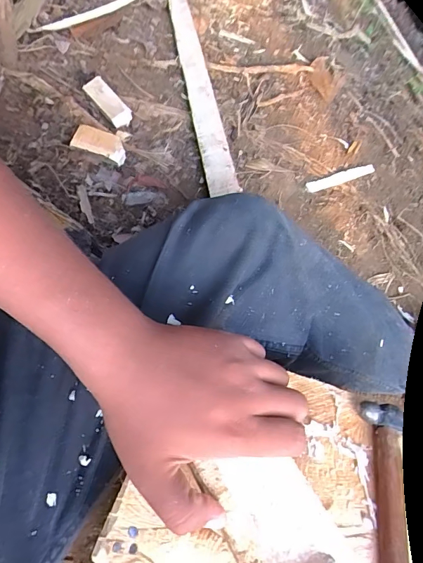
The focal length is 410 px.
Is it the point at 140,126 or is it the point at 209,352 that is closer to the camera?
the point at 209,352

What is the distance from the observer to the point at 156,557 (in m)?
0.266

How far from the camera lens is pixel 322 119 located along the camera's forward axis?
913mm

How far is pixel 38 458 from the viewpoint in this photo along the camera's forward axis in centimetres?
28.9

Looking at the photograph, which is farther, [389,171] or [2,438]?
[389,171]

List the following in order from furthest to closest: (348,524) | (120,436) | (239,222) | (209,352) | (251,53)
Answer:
(251,53)
(239,222)
(348,524)
(209,352)
(120,436)

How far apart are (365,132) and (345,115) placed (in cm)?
6.6

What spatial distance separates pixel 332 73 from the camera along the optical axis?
109.8 centimetres

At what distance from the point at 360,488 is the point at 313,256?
24.3 cm

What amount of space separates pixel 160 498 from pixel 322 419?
6.84 inches

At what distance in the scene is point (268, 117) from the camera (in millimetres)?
875

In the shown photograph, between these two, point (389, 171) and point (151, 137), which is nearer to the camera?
point (151, 137)

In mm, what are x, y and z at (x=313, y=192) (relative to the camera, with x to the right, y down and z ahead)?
(200, -174, 794)

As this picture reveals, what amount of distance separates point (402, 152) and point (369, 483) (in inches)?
38.70

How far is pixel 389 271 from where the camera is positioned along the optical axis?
76.7 cm

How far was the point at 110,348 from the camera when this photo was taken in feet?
0.794

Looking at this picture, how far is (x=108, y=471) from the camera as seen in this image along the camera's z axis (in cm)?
31.9

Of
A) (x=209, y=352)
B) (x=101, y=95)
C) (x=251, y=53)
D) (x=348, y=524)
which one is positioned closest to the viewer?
(x=209, y=352)

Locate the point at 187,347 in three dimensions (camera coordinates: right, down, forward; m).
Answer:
(-0.016, 0.043, 0.266)

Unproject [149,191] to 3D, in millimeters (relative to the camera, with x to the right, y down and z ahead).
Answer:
(-108, -156, 706)

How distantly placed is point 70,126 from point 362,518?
707 millimetres

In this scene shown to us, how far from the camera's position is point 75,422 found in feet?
1.028
